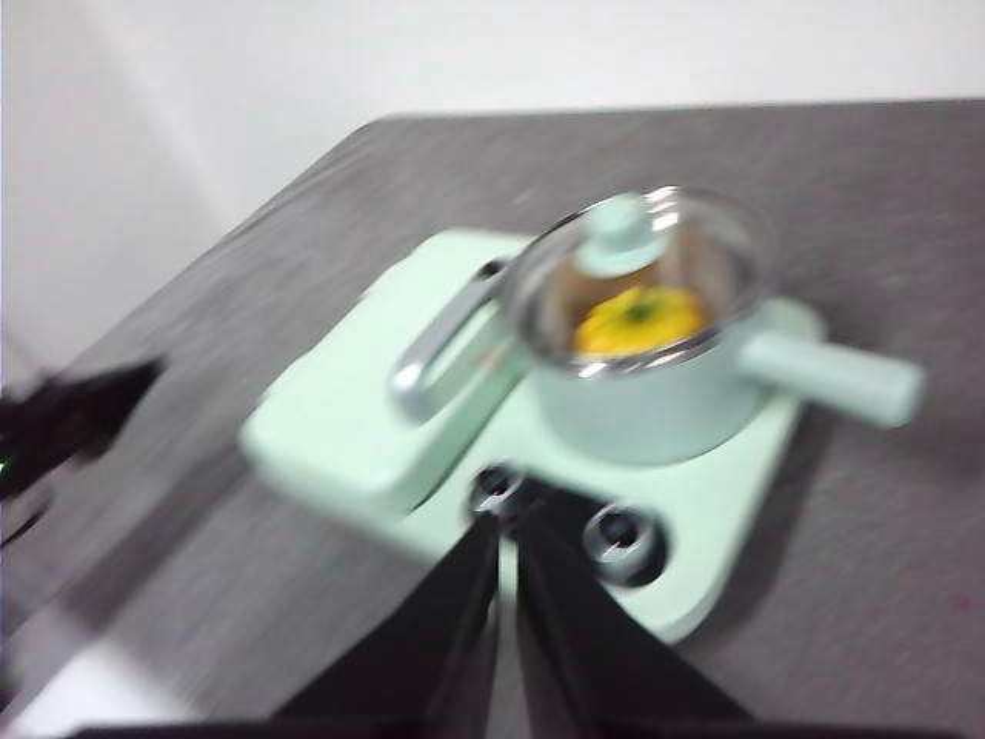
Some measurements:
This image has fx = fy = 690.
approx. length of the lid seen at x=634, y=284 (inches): 6.1
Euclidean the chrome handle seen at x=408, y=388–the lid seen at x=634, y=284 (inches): 6.1
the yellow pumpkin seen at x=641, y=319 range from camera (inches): 17.2
